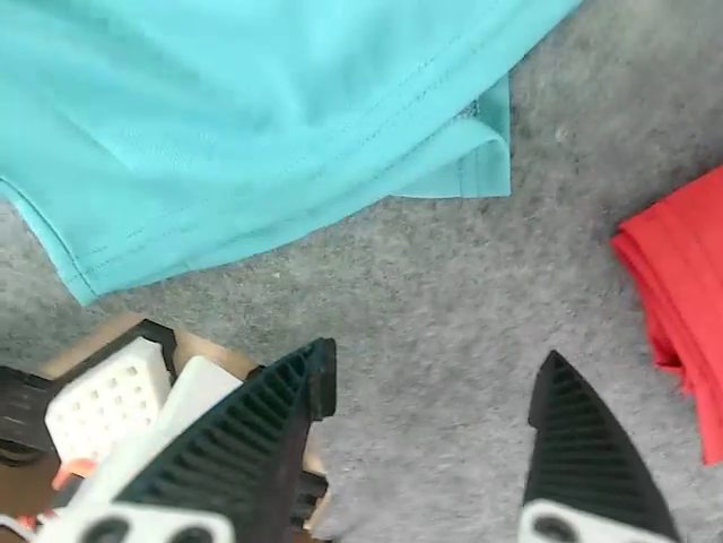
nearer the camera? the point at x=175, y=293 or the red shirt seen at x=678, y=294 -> Closer: the red shirt seen at x=678, y=294
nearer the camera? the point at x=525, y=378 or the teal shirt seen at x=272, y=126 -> Closer: the teal shirt seen at x=272, y=126
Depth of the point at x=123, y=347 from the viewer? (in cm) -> About 22.1 centimetres from the camera.
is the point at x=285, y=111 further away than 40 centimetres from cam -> Nope
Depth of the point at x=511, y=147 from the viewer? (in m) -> I'd estimate 0.190 metres.
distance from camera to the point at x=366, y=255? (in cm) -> Roughly 20.8 centimetres from the viewpoint.
